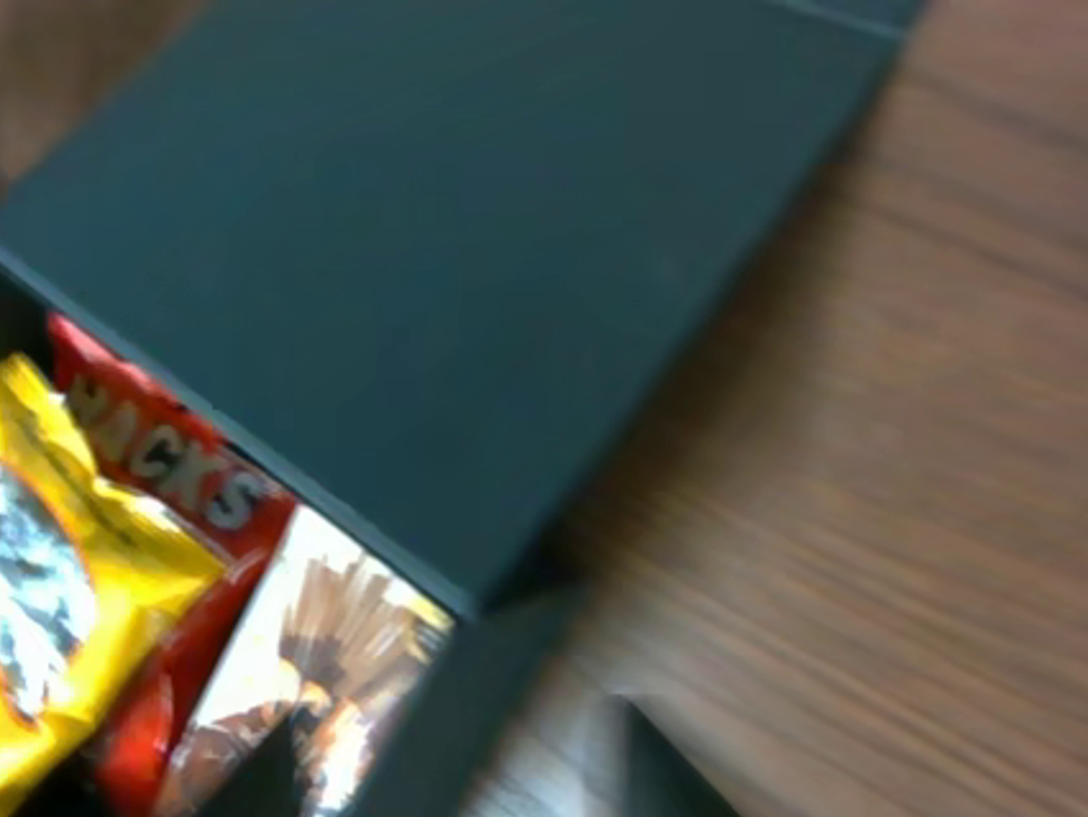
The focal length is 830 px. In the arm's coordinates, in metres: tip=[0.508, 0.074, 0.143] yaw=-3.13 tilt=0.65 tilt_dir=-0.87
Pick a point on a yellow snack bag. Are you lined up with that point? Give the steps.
Yellow snack bag: pixel (67, 567)
Spot straight below the gripper: (690, 608)
Gap right in the image ≈ -0.169 m
Gap up in the image ≈ 0.010 m
Image right, in the arm's axes = (cos(yaw), sin(yaw)) = (cos(-3.13), sin(-3.13)) = (-1.000, -0.012)
Image up, in the arm's axes = (-sin(yaw), cos(yaw)) = (0.012, -1.000)
Move = gap right · image right + gap up · image up = -0.169 · (-1.000, -0.012) + 0.010 · (0.012, -1.000) = (0.169, -0.008) m
Goal = tip + move = (0.508, 0.074) + (0.169, -0.008) = (0.677, 0.066) m
Length of the move = √(0.169² + (-0.008)²) = 0.169 m
Lined up (within 0.02 m)? 0.169 ≥ 0.02, so no
